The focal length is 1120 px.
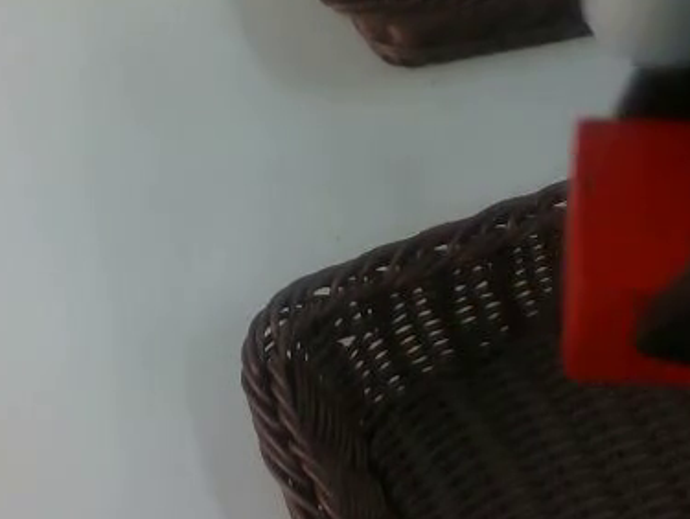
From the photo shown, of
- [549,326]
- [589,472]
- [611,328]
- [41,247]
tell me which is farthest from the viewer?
[41,247]

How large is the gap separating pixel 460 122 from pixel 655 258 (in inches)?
9.75

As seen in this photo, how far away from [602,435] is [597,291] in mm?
168

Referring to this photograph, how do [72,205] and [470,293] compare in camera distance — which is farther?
[72,205]

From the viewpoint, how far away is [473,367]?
42.5cm

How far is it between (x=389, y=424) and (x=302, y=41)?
19.7 centimetres

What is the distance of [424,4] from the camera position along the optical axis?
443 millimetres

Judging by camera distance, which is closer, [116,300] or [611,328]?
[611,328]

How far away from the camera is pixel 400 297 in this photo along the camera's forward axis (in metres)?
0.40

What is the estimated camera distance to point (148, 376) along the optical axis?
0.43 meters

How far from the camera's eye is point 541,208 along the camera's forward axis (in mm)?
403

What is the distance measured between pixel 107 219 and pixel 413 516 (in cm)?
18.0

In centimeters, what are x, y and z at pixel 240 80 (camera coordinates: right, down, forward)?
(-4.7, -8.1, 51.0)

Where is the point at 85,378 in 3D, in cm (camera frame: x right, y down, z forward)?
(-10.0, 4.6, 43.4)

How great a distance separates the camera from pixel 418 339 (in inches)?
16.32

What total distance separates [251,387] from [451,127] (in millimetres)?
179

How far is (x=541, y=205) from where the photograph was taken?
0.40m

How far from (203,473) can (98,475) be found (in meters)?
0.04

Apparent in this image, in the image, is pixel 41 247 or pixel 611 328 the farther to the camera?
pixel 41 247

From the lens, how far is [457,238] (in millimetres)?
396

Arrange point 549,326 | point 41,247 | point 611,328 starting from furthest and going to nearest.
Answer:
point 41,247 > point 549,326 > point 611,328

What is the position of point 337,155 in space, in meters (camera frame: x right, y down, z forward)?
(-0.003, -0.045, 0.489)

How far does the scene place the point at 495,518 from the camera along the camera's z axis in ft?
1.30
